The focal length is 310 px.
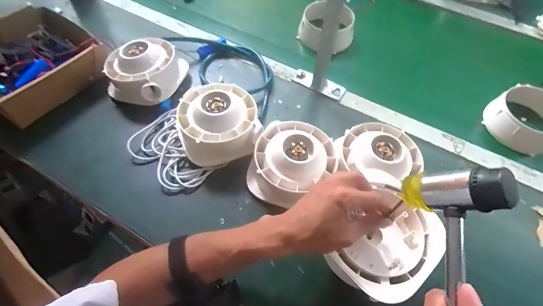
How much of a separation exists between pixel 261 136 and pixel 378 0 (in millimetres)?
596

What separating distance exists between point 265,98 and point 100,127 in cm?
31.9

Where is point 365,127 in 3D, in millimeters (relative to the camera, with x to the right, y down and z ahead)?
(157, -42, 521)

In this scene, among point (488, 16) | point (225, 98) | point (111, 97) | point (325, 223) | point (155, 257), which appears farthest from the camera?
point (488, 16)

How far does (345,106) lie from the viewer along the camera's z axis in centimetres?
61.9

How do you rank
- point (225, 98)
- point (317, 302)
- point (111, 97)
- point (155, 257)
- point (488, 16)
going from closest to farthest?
point (155, 257) → point (317, 302) → point (225, 98) → point (111, 97) → point (488, 16)

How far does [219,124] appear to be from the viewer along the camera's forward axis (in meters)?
0.488

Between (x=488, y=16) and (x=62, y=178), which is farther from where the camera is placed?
(x=488, y=16)

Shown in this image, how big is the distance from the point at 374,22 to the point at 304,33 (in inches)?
10.32

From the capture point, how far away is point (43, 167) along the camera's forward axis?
21.17 inches

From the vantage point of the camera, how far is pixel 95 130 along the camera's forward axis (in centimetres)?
58.6

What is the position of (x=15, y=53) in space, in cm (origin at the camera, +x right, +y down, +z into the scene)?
(-54.0, -21.0, 65.6)

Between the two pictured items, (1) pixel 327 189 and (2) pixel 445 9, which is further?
(2) pixel 445 9

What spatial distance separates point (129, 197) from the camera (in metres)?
0.518

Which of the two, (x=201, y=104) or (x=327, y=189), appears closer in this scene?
(x=327, y=189)

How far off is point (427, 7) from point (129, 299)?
94.6 centimetres

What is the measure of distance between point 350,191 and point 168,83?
0.423m

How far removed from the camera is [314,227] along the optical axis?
1.073 ft

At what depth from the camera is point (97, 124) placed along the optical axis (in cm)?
59.1

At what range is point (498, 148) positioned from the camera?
2.042ft

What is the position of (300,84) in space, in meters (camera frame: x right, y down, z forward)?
(0.060, -0.141, 0.644)

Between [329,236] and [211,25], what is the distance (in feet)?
2.087

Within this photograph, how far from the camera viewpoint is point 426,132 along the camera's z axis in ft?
1.896
